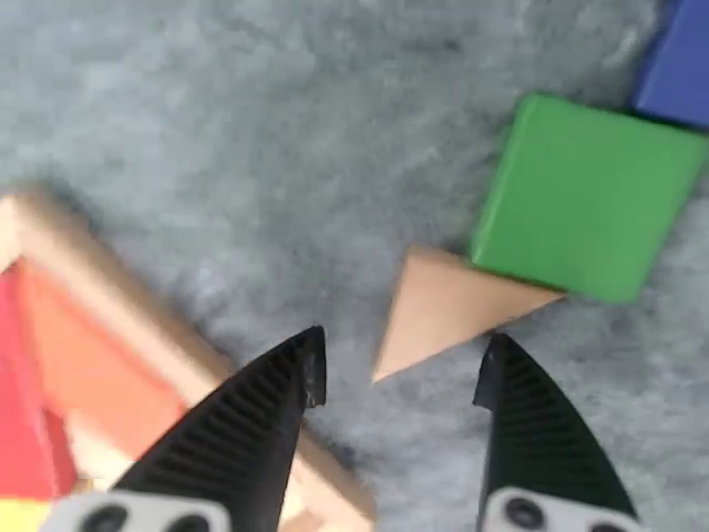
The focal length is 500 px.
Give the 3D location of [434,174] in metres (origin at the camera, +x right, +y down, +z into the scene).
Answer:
(0.019, -0.019, 0.109)

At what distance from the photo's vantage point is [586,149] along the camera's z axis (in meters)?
0.10

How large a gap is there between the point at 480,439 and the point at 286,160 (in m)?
0.09

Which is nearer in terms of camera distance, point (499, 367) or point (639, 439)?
point (499, 367)

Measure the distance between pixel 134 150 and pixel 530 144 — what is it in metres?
0.09

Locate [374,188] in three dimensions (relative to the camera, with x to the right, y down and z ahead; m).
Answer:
(0.006, -0.016, 0.112)

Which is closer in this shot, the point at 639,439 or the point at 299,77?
the point at 299,77

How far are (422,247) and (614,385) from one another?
0.197ft

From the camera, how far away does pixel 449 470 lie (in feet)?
0.47

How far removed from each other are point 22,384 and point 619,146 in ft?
0.49

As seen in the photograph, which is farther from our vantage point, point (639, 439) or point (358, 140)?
point (639, 439)

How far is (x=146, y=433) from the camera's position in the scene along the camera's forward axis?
13.6 cm

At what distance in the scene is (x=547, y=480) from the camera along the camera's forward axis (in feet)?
0.26

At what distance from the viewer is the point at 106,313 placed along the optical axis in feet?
0.40

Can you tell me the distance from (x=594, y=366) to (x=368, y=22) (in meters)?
0.10

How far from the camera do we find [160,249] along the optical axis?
4.88 inches

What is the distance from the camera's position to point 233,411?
0.09 m

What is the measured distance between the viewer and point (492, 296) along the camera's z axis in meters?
0.11

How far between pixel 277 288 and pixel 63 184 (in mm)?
56

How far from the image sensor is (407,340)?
0.12 meters

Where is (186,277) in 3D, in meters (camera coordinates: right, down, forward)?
(-0.041, 0.004, 0.126)
